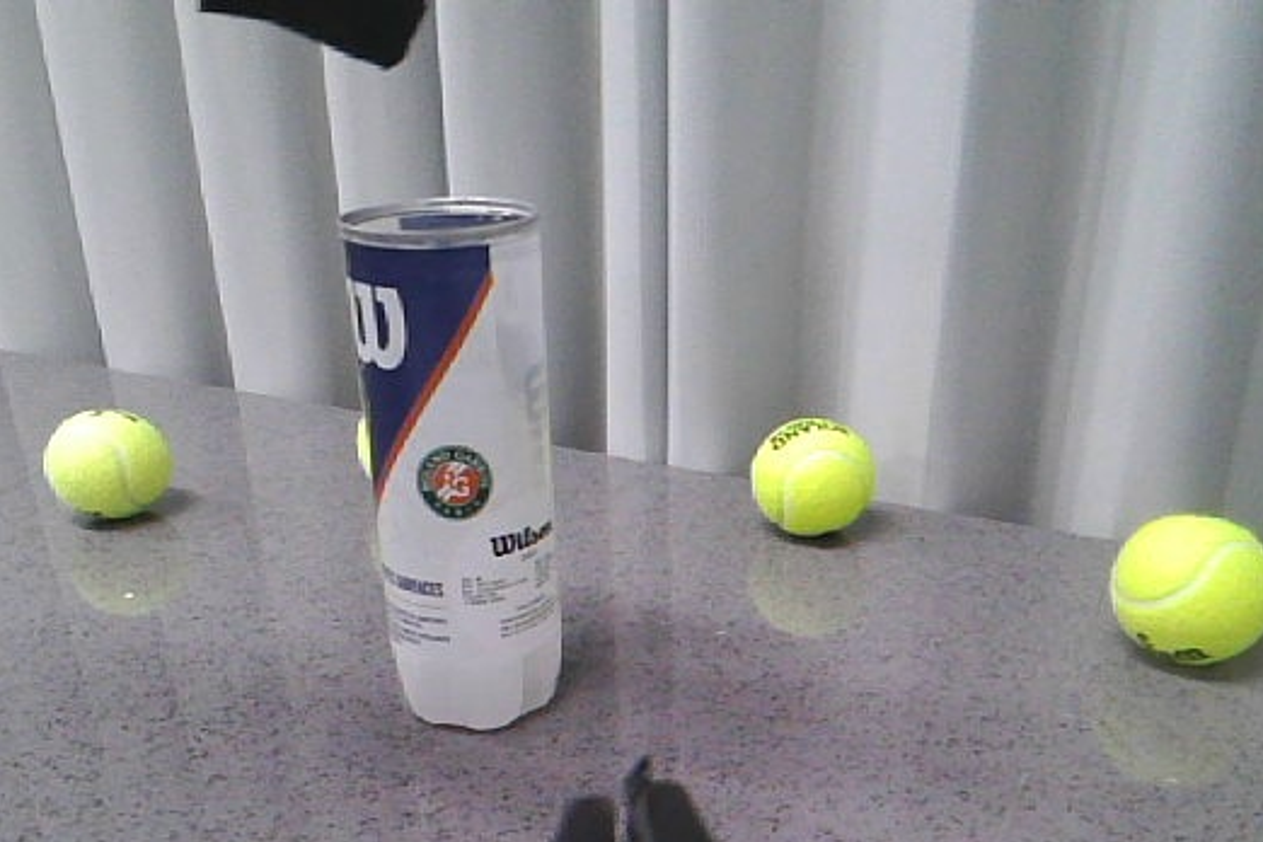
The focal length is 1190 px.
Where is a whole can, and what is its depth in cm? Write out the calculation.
Position in the image: (458, 460)
Opposite edges: (372, 474), (549, 454)
Size in pixels = √((549 − 372)² + (474 − 454)²) = 178 px
Actual size ≈ 6.9 cm
Depth = focal length × actual size / size in pixels = 1190 × 6.9 / 178 = 46.1 cm
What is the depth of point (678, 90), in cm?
69.2
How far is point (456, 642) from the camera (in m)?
0.479
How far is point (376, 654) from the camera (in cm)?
57.2
